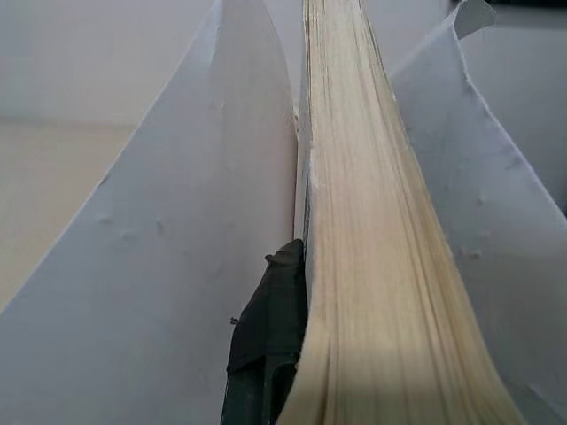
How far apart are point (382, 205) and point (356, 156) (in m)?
0.013

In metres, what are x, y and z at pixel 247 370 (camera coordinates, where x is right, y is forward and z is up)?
(-0.006, 0.063, -0.029)

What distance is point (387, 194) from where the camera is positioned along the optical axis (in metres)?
0.073

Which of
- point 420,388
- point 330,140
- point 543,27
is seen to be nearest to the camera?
point 420,388

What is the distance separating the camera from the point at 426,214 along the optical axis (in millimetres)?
71

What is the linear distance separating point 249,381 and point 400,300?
30 mm

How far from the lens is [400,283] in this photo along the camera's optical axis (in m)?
0.064

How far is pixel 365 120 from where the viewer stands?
0.084 metres

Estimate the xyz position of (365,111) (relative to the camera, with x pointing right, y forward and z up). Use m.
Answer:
(0.020, 0.086, 0.023)

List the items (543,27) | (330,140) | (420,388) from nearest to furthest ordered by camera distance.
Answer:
1. (420,388)
2. (330,140)
3. (543,27)

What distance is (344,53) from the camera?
0.098m

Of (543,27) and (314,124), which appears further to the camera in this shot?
(543,27)

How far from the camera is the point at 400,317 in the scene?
0.201 feet

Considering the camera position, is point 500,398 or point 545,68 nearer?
point 500,398

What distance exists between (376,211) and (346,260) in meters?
0.013

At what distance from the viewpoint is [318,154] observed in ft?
0.253

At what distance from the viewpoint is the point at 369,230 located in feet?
0.224

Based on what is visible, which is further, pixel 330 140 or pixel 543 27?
pixel 543 27

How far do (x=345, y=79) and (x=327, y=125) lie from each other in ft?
0.059

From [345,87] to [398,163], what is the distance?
26 millimetres

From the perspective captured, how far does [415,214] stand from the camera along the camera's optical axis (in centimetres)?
7.1

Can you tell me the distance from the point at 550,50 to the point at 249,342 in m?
1.035

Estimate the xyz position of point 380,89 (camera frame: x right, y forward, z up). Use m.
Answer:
(0.025, 0.091, 0.030)
